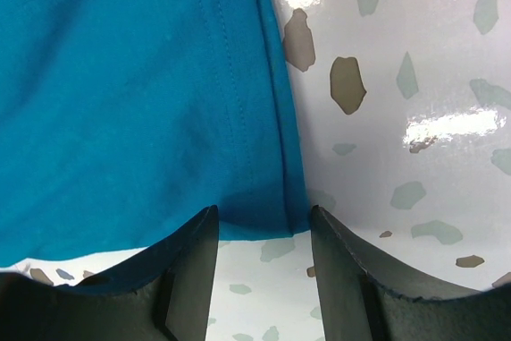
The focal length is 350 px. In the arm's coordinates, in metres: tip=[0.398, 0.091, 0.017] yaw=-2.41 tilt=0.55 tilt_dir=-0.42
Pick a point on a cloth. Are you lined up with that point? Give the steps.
Cloth: at (133, 109)
Going straight down, the gripper lands at: (264, 215)
Gap right in the image ≈ -0.056 m
Gap up in the image ≈ 0.042 m
Image right, in the arm's axes = (cos(yaw), sin(yaw)) = (cos(-2.41), sin(-2.41)) = (-0.744, -0.668)
Image up, in the arm's axes = (-sin(yaw), cos(yaw)) = (0.668, -0.744)
Move = gap right × image right + gap up × image up = -0.056 × (-0.744, -0.668) + 0.042 × (0.668, -0.744) = (0.070, 0.006) m
Target = tip + move = (0.398, 0.091) + (0.070, 0.006) = (0.468, 0.097) m
Distance to move = √(0.070² + 0.006²) = 0.070 m
Lined up (within 0.02 m)? 0.070 ≥ 0.02, so no
